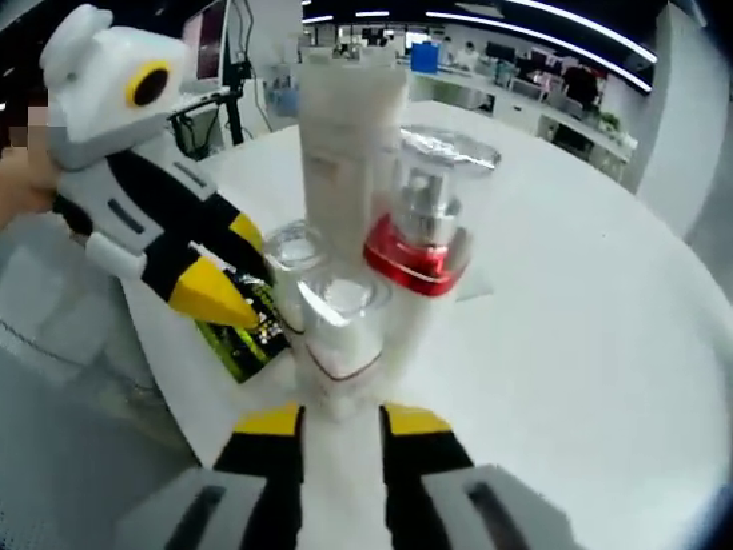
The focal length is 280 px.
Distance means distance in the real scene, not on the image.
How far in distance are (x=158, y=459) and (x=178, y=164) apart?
0.217 metres

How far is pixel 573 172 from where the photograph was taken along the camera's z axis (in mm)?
570

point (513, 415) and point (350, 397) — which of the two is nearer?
point (350, 397)

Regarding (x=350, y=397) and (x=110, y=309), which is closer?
(x=350, y=397)

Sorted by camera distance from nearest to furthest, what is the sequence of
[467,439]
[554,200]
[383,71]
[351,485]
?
[383,71] < [351,485] < [467,439] < [554,200]

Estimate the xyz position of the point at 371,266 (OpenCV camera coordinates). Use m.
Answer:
(0.002, -0.003, 0.106)

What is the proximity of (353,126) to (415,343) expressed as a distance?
9.5 cm

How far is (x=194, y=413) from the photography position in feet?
0.518

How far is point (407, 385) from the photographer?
190 mm

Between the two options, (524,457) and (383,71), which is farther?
(524,457)

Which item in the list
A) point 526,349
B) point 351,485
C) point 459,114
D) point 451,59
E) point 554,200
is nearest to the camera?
point 351,485

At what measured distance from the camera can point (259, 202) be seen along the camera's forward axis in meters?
0.351

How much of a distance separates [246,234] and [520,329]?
0.776 feet

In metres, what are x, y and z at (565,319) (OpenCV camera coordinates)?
(0.208, 0.045, 0.236)

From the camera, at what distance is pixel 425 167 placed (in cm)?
8.0

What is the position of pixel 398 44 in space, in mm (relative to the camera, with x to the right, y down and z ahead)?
(624, -3856, 3511)

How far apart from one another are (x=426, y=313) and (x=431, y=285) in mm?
15

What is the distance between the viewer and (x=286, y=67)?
2920 millimetres

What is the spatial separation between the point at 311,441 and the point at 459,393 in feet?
0.363

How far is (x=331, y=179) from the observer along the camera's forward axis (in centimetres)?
11.7

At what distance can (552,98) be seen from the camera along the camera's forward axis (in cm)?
224.5

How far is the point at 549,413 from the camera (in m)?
0.171

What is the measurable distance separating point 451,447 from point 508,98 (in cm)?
246.7
